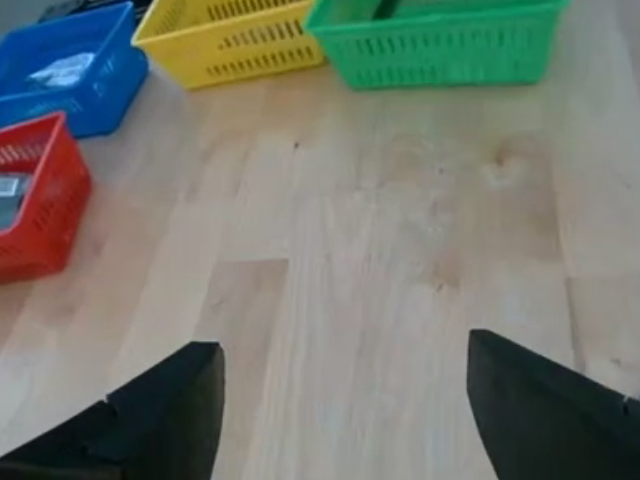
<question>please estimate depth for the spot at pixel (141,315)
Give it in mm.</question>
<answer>Depth: 311 millimetres.</answer>
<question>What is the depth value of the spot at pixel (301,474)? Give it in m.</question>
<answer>Approximately 0.227 metres.</answer>
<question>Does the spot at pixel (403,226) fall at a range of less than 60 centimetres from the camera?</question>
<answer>Yes.</answer>
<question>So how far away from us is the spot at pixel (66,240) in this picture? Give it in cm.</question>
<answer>The camera is 36.3 centimetres from the spot at pixel (66,240).</answer>
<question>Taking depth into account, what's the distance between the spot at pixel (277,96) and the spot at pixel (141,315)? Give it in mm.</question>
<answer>I'd say 192 millimetres.</answer>
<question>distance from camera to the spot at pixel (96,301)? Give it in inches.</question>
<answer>13.0 inches.</answer>
